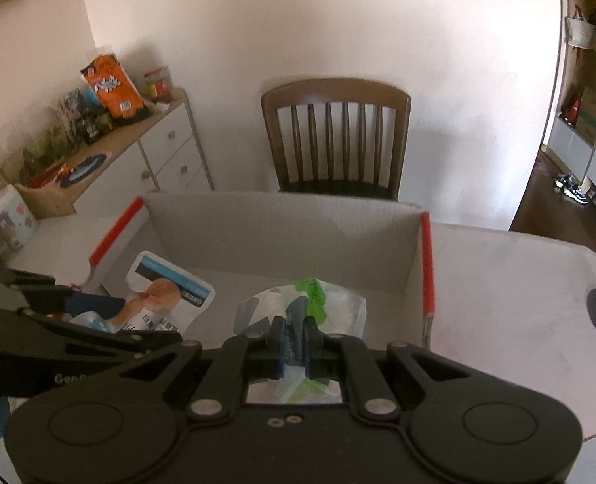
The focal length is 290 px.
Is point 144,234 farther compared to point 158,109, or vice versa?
point 158,109

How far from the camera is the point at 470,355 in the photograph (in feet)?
0.751

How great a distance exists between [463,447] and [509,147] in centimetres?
113.9

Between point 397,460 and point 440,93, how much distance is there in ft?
3.243

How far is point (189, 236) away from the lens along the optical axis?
0.986ft

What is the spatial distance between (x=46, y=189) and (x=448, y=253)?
743mm

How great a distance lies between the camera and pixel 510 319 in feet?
0.803

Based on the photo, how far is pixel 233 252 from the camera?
0.995 feet

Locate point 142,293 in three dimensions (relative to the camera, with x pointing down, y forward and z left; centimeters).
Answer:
(3.9, 20.1, 11.9)

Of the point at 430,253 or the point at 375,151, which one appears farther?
the point at 375,151

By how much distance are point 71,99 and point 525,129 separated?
1.571 metres

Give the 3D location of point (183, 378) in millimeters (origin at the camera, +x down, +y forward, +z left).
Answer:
(36, 67, 30)

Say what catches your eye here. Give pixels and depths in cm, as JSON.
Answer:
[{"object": "white drawer cabinet", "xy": [162, 149], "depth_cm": 80.7}, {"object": "soft white patterned plastic bag", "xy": [333, 300], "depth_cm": 15.3}, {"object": "plain pale wall", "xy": [301, 31], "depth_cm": 71.0}]

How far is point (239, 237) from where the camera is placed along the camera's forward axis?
28.5 cm

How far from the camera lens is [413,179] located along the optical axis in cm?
101.6

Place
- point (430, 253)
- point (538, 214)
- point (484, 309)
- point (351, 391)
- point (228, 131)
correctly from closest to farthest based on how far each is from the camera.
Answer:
point (351, 391), point (430, 253), point (484, 309), point (228, 131), point (538, 214)

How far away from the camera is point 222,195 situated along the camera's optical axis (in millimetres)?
254

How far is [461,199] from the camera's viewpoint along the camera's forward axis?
1029 millimetres
